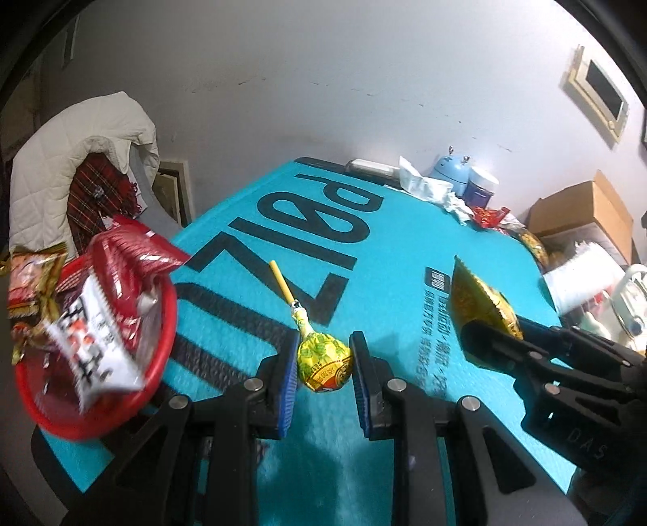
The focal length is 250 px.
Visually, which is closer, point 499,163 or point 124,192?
point 499,163

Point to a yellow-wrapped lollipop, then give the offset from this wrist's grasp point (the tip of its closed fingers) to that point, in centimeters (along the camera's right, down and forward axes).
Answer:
[322,360], offset (0.0, 0.2, -3.0)

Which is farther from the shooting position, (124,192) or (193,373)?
(124,192)

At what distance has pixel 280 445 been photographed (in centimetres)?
14.2

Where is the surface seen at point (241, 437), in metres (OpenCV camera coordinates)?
(-0.022, 0.044, 0.054)

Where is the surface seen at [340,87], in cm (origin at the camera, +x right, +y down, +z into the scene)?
(4.1, -42.9, 45.1)

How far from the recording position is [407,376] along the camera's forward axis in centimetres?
19.5

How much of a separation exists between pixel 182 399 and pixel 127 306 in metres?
0.089

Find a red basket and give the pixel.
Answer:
(101, 408)

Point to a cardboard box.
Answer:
[582,210]

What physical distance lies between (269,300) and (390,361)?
127 millimetres

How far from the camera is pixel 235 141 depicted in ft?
2.025

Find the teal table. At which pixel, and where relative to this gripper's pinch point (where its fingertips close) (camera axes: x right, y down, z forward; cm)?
[404, 251], offset (11.3, -6.6, 19.7)

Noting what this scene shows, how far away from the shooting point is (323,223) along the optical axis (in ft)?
1.132

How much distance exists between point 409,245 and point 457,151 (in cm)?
32.8

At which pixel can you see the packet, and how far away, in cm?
[477, 299], 11.4 cm

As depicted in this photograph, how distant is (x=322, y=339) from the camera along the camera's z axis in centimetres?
11.0

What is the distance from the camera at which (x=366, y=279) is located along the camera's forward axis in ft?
0.904

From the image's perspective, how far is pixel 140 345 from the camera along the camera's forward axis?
0.382 ft

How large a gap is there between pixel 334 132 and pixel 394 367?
53.9 centimetres

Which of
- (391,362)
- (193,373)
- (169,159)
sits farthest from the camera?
(169,159)

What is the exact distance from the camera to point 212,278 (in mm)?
242
